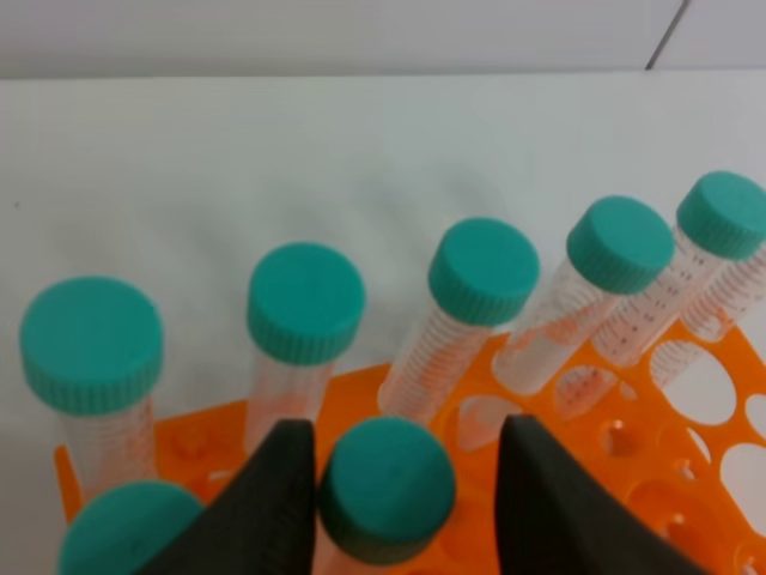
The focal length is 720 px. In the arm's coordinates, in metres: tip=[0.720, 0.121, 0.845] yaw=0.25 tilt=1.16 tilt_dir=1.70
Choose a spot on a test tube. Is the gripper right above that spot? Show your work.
Test tube: pixel (387, 485)
Where the gripper would land: (409, 468)
Offset right in the image: about -0.008 m
Offset up in the image: about -0.012 m
Image right, in the arm's axes = (cos(yaw), sin(yaw)) = (cos(0.25), sin(0.25)) = (0.969, 0.247)
Image up, in the arm's axes = (-sin(yaw), cos(yaw)) = (-0.247, 0.969)
Move = offset right * image right + offset up * image up = -0.008 * (0.969, 0.247) + (-0.012) * (-0.247, 0.969) = (-0.005, -0.014) m
New position = tip + move = (0.720, 0.121) + (-0.005, -0.014) = (0.715, 0.107) m
Distance to move = sqrt((-0.005)^2 + (-0.014)^2) = 0.015 m
Lined up (within 0.02 m)? 0.015 < 0.02, so yes
